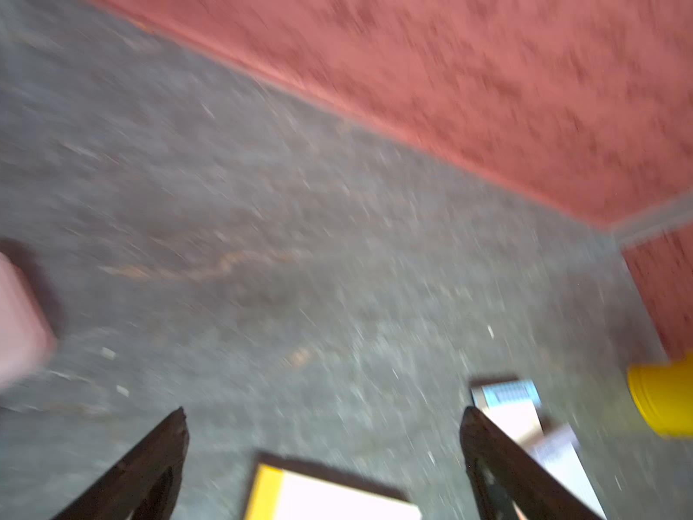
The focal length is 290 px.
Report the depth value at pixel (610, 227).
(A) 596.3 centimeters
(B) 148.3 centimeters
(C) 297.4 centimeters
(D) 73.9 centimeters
(D)
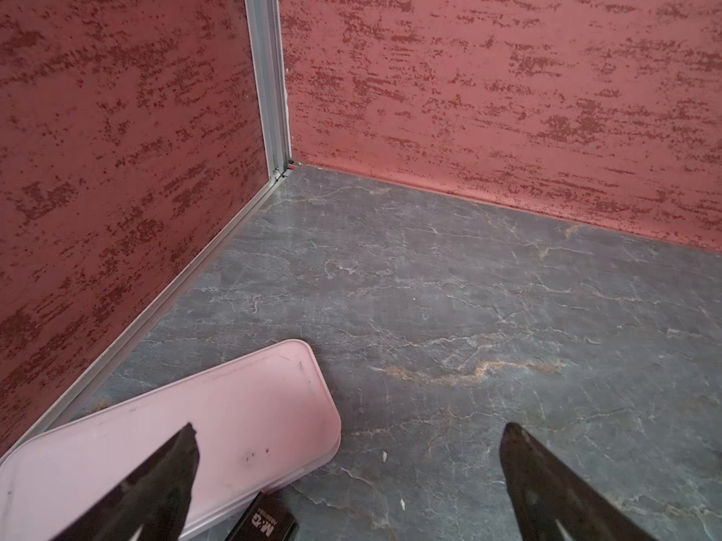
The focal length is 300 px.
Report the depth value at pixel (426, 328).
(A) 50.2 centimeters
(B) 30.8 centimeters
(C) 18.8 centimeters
(B)
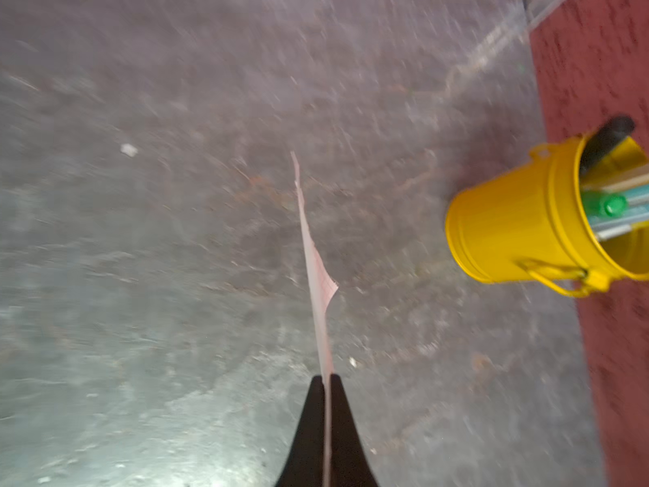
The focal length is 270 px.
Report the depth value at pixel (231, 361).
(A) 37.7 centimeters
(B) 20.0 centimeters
(B)
